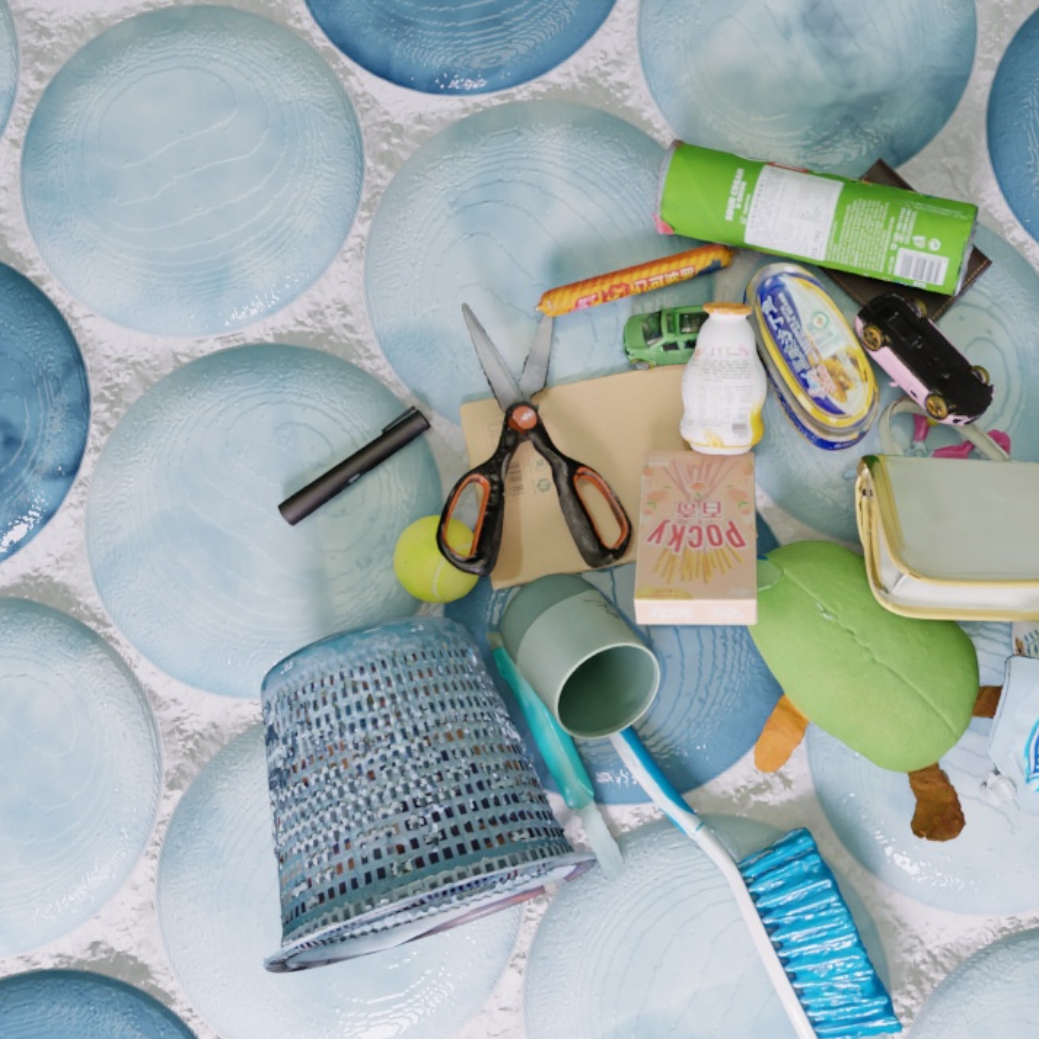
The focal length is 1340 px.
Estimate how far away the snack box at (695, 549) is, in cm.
95.9
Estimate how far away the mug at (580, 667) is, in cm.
97.2
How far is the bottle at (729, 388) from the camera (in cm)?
98.4
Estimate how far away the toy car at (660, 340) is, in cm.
102.0
